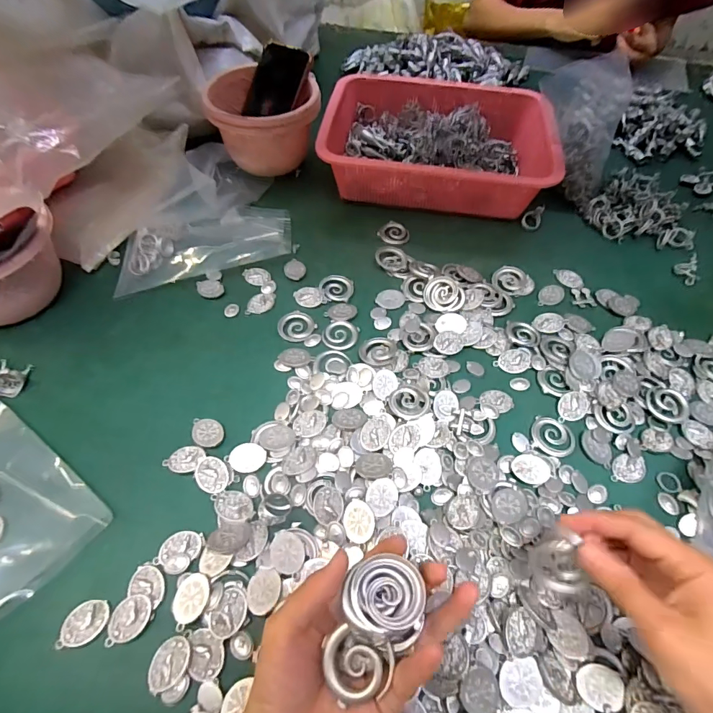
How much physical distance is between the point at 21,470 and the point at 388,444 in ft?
1.015

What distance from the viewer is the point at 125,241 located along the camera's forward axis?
52.2cm

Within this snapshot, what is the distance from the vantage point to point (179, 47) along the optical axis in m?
0.562

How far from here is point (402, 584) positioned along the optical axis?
239mm

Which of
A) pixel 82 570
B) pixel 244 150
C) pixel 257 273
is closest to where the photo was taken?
pixel 82 570

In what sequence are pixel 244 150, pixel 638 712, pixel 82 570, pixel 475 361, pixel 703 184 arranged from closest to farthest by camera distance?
pixel 638 712, pixel 82 570, pixel 475 361, pixel 244 150, pixel 703 184

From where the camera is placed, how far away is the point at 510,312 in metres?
0.491

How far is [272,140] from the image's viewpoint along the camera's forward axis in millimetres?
561

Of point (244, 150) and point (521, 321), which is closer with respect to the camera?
point (521, 321)

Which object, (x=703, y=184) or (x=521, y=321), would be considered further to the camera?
(x=703, y=184)

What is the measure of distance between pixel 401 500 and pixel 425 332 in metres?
0.180

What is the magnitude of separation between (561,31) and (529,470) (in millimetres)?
973

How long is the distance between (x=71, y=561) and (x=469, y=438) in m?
0.338

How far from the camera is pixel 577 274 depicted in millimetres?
526

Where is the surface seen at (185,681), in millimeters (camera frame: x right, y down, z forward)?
(-115, 219, 292)

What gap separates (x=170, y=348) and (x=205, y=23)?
44.6 cm

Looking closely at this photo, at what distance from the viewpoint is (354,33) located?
0.846 meters

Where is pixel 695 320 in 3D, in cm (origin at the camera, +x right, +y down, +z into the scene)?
(38.5, -4.1, 49.4)

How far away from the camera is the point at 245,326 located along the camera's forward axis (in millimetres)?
471

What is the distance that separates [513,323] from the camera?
478 mm

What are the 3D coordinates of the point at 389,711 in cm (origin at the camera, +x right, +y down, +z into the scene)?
(1.8, 18.8, 23.0)

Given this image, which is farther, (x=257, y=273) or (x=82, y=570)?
(x=257, y=273)

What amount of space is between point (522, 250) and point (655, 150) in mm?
328
